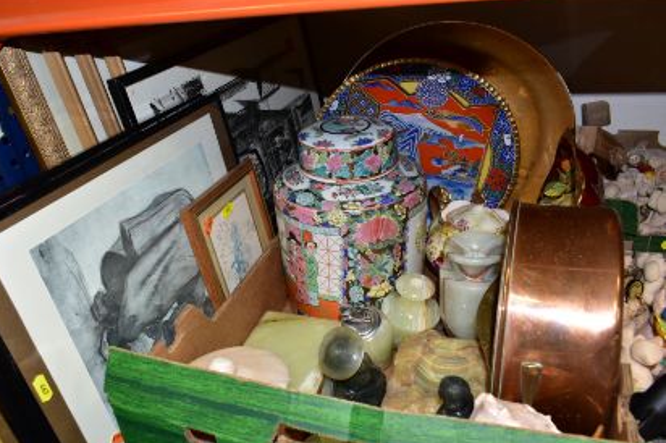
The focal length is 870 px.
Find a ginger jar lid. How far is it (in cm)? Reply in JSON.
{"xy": [348, 149], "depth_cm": 103.6}
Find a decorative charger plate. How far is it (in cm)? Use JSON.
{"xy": [505, 76], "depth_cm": 114.3}
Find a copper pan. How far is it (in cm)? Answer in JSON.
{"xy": [560, 314], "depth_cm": 83.6}
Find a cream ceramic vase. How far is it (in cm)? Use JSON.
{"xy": [467, 278], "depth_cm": 101.6}
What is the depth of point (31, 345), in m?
0.924
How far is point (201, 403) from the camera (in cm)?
84.2
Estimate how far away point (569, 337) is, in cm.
83.1
